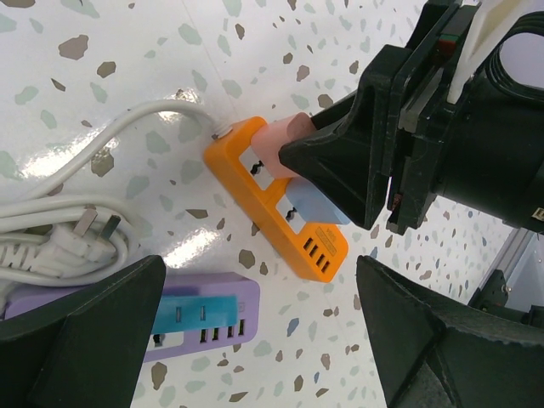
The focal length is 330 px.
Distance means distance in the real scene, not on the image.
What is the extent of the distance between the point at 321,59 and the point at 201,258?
0.747 ft

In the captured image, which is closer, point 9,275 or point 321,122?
point 9,275

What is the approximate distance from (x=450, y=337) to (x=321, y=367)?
312mm

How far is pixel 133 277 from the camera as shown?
0.12 meters

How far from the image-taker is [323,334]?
347 millimetres

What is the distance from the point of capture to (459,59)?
0.12m

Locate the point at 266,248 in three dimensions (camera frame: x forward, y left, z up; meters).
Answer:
(0.301, 0.010, -0.038)

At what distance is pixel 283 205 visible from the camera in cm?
26.9

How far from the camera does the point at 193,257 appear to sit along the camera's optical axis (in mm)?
260

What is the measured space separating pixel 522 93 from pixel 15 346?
0.581 feet

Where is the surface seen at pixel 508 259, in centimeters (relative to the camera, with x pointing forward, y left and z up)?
(62.6, -44.2, -10.1)

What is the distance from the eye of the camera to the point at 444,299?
0.306 feet

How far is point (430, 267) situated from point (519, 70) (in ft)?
1.28

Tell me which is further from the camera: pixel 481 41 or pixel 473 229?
pixel 473 229

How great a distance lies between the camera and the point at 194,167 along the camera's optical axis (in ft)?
0.85

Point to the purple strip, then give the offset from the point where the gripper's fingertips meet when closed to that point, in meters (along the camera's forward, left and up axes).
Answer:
(250, 299), offset (0.108, 0.013, -0.047)

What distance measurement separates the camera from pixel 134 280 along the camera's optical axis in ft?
0.38

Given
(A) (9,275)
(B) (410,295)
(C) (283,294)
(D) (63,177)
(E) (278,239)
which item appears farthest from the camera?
(C) (283,294)
